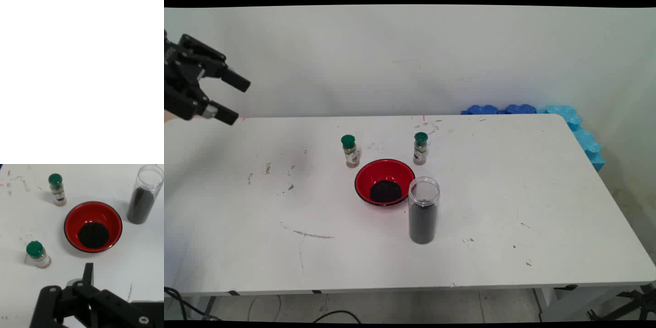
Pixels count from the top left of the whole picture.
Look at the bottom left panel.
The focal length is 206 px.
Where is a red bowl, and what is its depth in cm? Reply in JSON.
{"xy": [98, 210], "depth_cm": 59.1}
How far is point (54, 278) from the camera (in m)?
0.55
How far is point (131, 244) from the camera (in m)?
0.59
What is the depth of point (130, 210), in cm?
58.0
